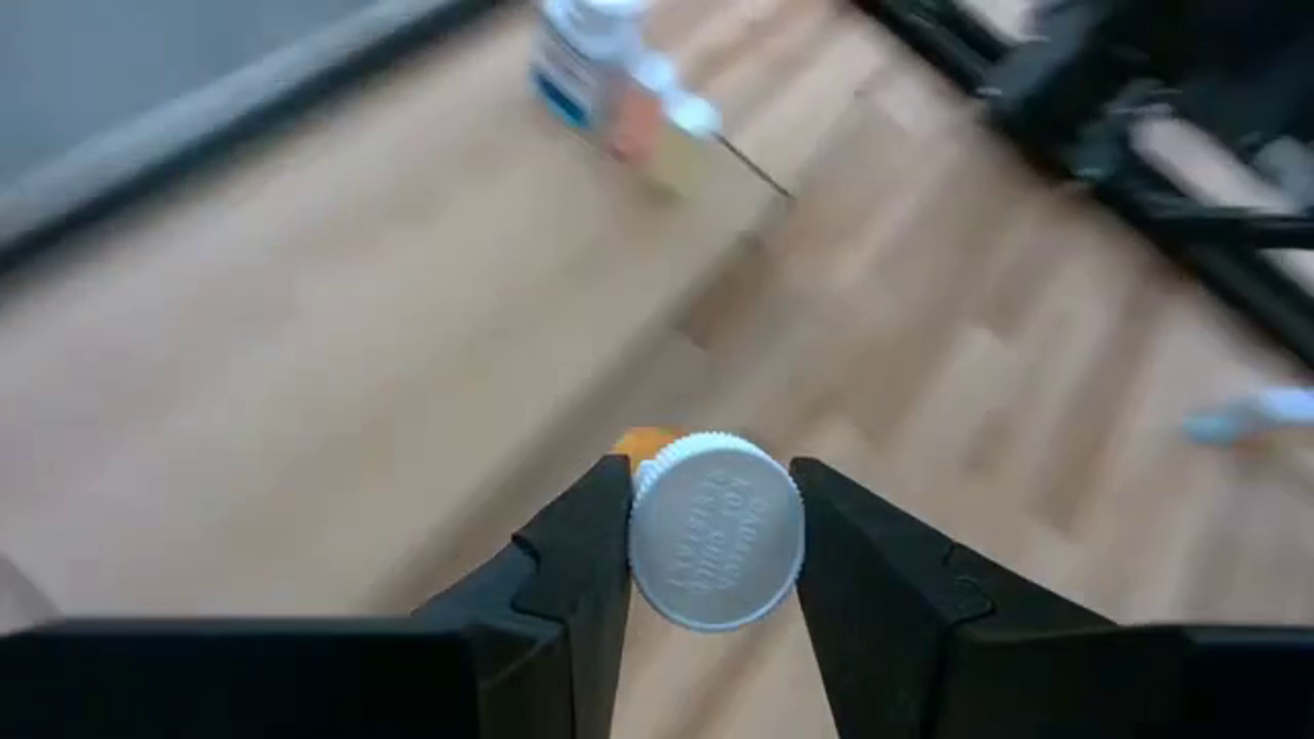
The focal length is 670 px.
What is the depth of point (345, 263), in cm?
35.5
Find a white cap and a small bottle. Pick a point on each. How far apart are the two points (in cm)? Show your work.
White cap: at (719, 503), depth ≈ 9.2 cm
Small bottle: at (586, 54), depth ≈ 34.7 cm
Gap across the image ≈ 19.2 cm
Depth gap = 34.7 - 9.2 = 25.5 cm
Distance = √(gap across the image² + depth gap²) = √(19.2² + 25.5²) = 31.9 cm
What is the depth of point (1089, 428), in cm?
48.3
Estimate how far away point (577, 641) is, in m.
0.060
